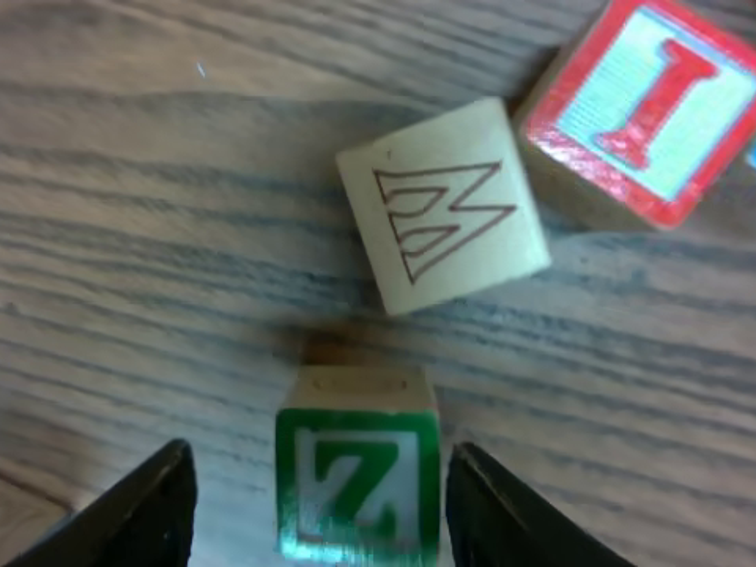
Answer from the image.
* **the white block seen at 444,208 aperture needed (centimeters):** 2.9
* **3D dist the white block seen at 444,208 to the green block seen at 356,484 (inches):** 2.0
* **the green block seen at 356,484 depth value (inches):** 3.6
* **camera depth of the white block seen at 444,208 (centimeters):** 8.6
